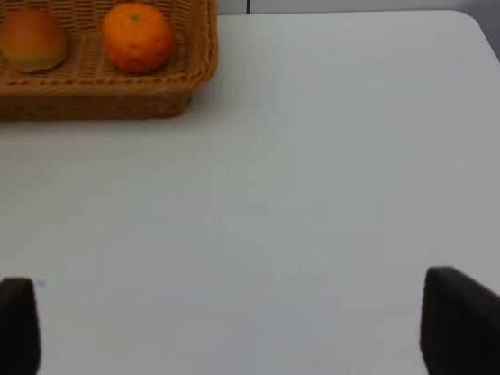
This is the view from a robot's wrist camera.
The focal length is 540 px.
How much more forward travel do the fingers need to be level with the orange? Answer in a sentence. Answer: The approach-axis offset between the TCP and the orange is 0.443 m.
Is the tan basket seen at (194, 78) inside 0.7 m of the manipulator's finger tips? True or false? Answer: true
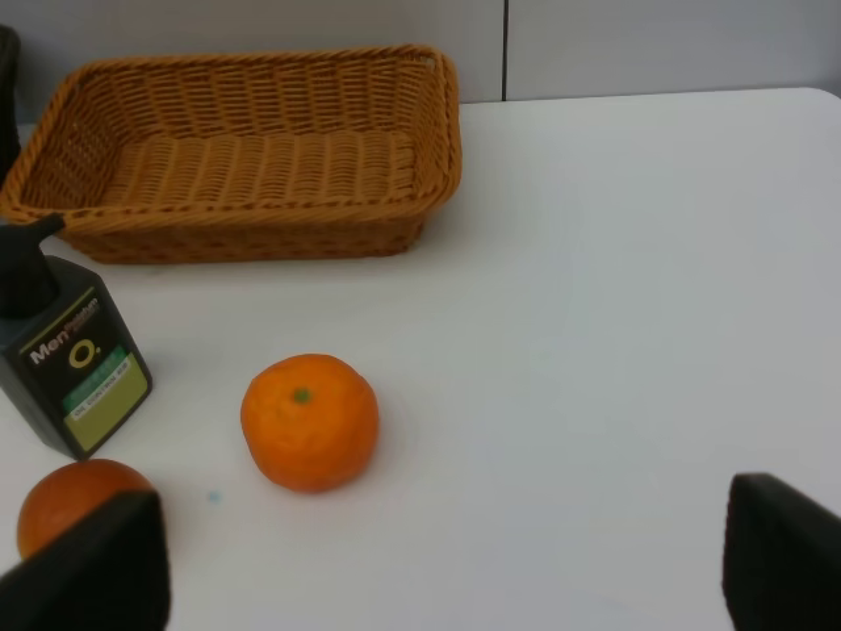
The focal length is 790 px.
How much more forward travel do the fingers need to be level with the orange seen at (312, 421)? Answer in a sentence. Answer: The approach-axis offset between the TCP and the orange seen at (312, 421) is 0.242 m.
